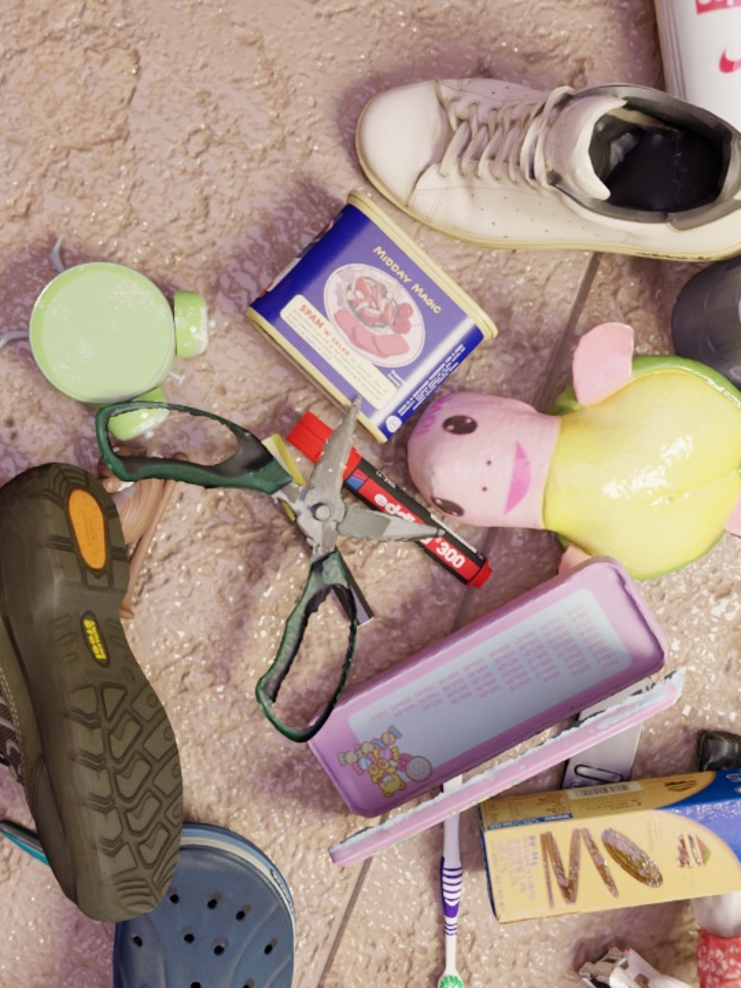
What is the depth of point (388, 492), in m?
0.734
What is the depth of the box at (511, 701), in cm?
68.8
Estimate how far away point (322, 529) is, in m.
0.734
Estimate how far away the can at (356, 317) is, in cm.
72.3
